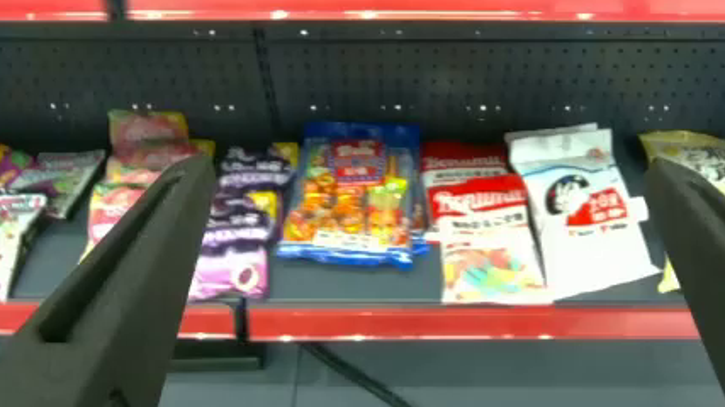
How far from the camera would you say the snack packets @ 357,199 is? No need to be exact. Say it as you would aloud. -> seventy centimetres
Estimate the camera's range to the spot at pixel 535,48. No need to be exact. Say it as you would aloud. -> seventy centimetres
Say the depth of the spot at pixel 4,211. No need to be exact. Say it as you would aloud. -> seventy-five centimetres
Find the depth of the spot at pixel 452,107. No need to be exact. Say it as you would aloud. -> seventy-eight centimetres
Range to the spot at pixel 165,34? No need to be exact. Say it as you would aloud. -> seventy-one centimetres
